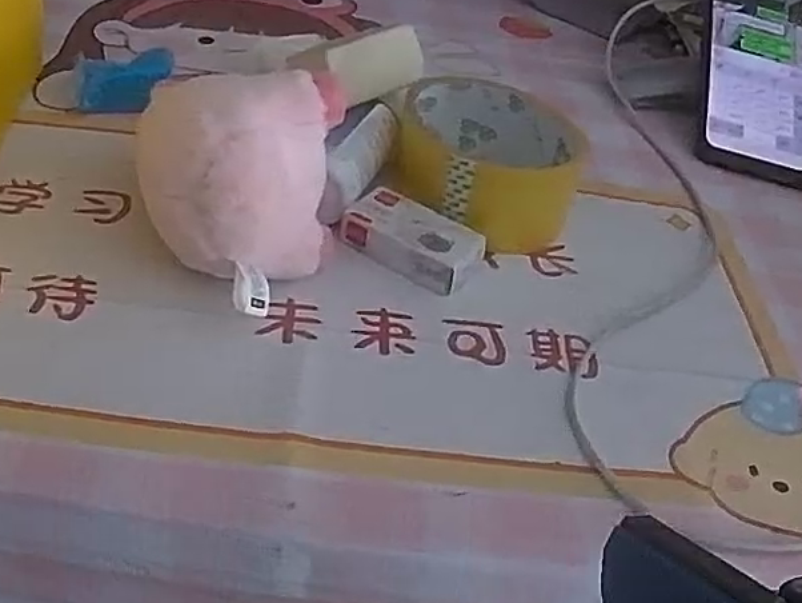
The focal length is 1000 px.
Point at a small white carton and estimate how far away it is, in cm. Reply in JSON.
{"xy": [418, 243], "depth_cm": 40.1}
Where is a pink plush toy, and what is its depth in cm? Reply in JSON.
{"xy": [232, 183], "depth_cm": 35.1}
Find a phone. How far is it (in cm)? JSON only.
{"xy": [761, 70], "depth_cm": 53.0}
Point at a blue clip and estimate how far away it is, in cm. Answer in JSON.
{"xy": [119, 86], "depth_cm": 48.4}
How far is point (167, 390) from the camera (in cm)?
34.1
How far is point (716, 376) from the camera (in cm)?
37.5
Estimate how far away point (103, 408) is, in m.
0.332
